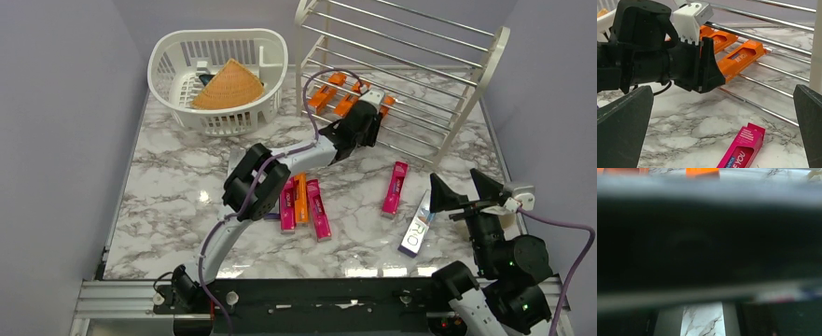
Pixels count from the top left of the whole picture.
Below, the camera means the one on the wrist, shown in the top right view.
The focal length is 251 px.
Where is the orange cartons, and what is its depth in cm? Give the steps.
Pixel: (740, 58)
Edges: (734, 49), (747, 67)
Span in the image = √((747 − 734)² + (67 − 49)²) = 22 px
Real span ≈ 5.1 cm
Distance from the camera = focal length × real span ÷ span in the image = 251 × 5.1 ÷ 22 = 58.2 cm
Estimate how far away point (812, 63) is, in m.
0.336
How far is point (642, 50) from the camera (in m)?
0.350
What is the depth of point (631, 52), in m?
0.342
